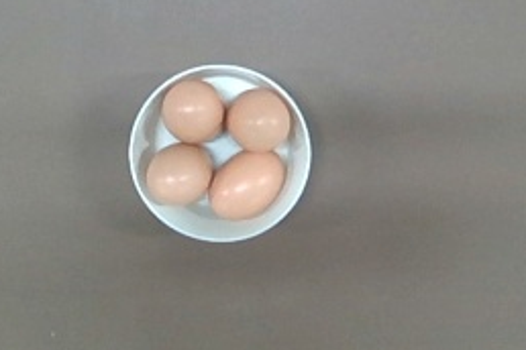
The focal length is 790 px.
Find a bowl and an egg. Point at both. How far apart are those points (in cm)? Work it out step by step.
Bowl: pixel (194, 220), depth ≈ 52.9 cm
Egg: pixel (249, 182), depth ≈ 51.7 cm
Difference in the image plane ≈ 4.6 cm
Depth difference = 52.9 - 51.7 = 1.2 cm
Total distance = √(difference in the image plane² + depth difference²) = √(4.6² + 1.2²) = 4.8 cm
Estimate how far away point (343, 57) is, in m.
0.555
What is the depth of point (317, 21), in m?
0.552
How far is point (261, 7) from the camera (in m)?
0.550
